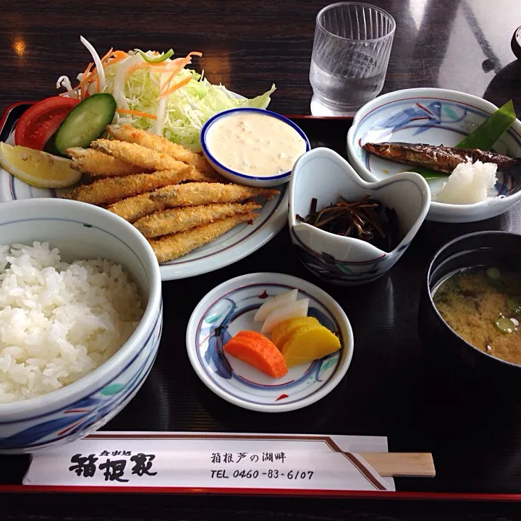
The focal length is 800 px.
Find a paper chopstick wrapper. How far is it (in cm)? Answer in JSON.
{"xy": [226, 464], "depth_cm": 39.4}
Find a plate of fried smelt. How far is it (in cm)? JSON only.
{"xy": [174, 199], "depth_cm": 49.1}
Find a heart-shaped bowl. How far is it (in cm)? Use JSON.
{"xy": [351, 187], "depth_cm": 50.4}
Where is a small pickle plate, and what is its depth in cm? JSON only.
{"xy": [238, 318], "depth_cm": 46.0}
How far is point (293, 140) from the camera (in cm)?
55.2
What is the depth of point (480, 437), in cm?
41.6
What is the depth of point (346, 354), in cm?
43.7
